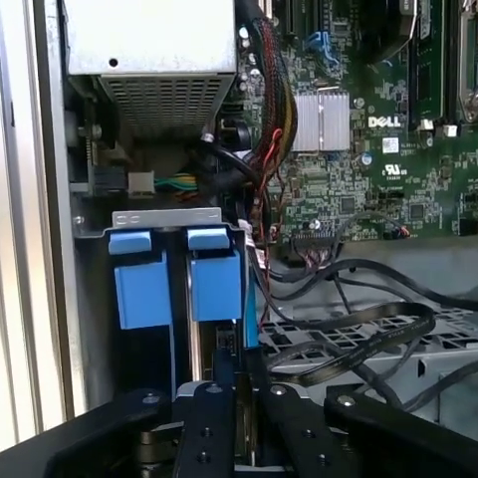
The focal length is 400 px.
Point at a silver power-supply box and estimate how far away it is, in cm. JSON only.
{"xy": [161, 55], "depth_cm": 14.5}
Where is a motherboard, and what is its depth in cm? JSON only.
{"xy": [394, 148], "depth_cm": 30.6}
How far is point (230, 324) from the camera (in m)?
0.171
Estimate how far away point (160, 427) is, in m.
0.099
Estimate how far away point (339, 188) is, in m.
0.305
